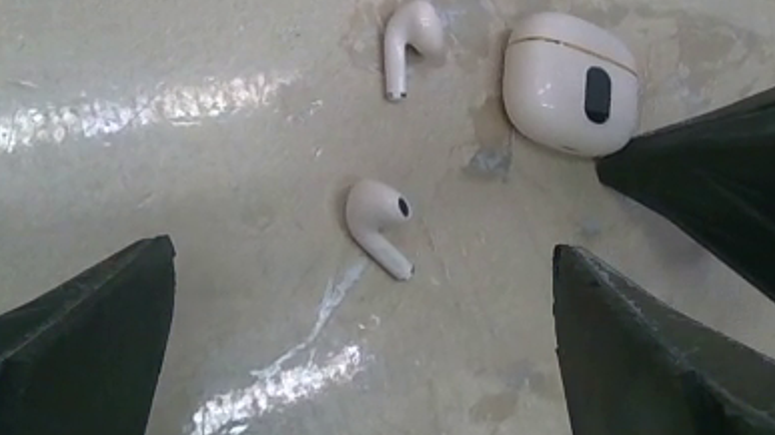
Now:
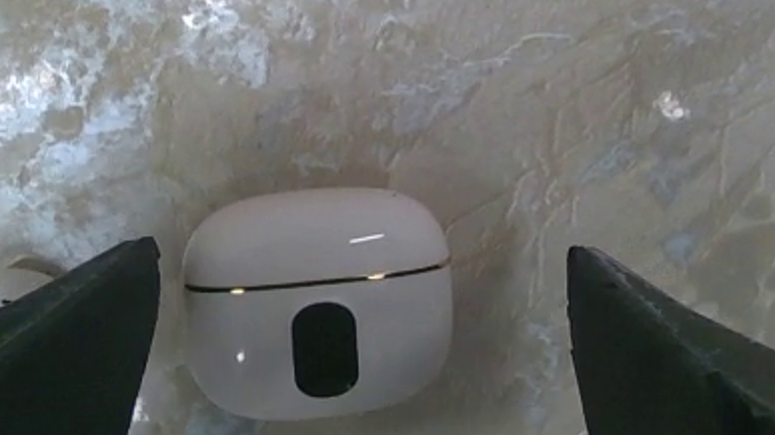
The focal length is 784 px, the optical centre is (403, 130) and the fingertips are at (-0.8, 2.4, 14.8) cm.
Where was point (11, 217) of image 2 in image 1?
out of view
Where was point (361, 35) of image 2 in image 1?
out of view
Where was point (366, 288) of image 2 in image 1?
[615, 69]
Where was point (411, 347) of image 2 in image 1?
[624, 117]
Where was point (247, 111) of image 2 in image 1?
out of view
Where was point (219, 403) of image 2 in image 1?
[516, 125]
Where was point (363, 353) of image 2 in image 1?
[612, 105]
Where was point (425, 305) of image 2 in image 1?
[633, 94]
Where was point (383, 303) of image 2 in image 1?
[619, 83]
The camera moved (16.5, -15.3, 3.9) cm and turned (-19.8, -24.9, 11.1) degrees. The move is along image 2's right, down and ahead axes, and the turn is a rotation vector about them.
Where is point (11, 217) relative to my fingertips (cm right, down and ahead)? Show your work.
Match in image 1: out of view, so can't triangulate
Depth by eye ≈ 15.9 cm
Right of the camera = (x − centre x) × depth ÷ focal length = (11 − 403) × 15.9 ÷ 784 = -8.0 cm
Down from the camera = (y − centre y) × depth ÷ focal length = (217 − 130) × 15.9 ÷ 784 = 1.8 cm
From the fingertips = (right, down, depth) − fingertips = (-8.0, 1.8, 15.9) − (-0.8, 2.4, 14.8) = (-7.2, -0.6, 1.1) cm
Is that point where the fingertips would close? no
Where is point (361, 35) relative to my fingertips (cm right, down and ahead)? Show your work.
Match in image 1: out of view, so can't triangulate
Depth by eye ≈ 16.7 cm
Right of the camera = (x − centre x) × depth ÷ focal length = (361 − 403) × 16.7 ÷ 784 = -0.9 cm
Down from the camera = (y − centre y) × depth ÷ focal length = (35 − 130) × 16.7 ÷ 784 = -2.0 cm
From the fingertips = (right, down, depth) − fingertips = (-0.9, -2.0, 16.7) − (-0.8, 2.4, 14.8) = (-0.1, -4.4, 1.9) cm
Is that point where the fingertips would close? no
